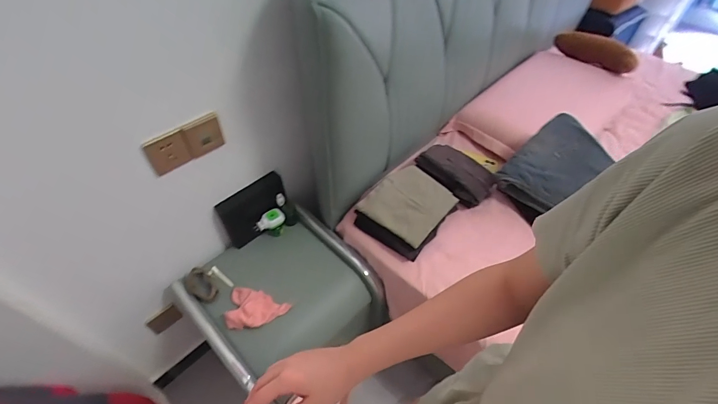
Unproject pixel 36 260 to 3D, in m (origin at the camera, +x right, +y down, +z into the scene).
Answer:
(-0.825, 0.149, 0.900)

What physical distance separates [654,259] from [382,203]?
2.507 feet

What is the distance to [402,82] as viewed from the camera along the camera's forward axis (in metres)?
1.21

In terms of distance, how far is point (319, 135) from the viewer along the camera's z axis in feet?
3.25

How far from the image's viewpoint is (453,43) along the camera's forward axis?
3.651 ft

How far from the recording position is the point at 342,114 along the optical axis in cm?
95.3

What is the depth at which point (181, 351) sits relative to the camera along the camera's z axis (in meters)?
1.20

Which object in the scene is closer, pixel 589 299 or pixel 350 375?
pixel 589 299

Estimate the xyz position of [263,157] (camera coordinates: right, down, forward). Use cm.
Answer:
(-27.1, -12.8, 100.0)

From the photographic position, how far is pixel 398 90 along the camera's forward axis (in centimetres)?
123.1

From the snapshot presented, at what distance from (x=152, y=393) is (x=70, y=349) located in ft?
1.44

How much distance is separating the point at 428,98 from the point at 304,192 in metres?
0.61

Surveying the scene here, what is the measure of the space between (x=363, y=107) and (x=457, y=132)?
0.43 meters

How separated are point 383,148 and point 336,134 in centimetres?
19.1

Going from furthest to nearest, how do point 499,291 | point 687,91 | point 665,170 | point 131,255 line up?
1. point 687,91
2. point 131,255
3. point 499,291
4. point 665,170

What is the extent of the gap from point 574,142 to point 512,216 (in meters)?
0.26

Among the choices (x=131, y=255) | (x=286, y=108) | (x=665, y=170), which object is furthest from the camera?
(x=131, y=255)

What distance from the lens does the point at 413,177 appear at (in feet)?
3.38

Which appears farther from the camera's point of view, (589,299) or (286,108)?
(286,108)

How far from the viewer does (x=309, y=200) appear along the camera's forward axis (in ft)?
3.77

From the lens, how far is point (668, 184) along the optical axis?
19.9cm

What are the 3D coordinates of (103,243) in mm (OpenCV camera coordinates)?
(-714, 116, 982)
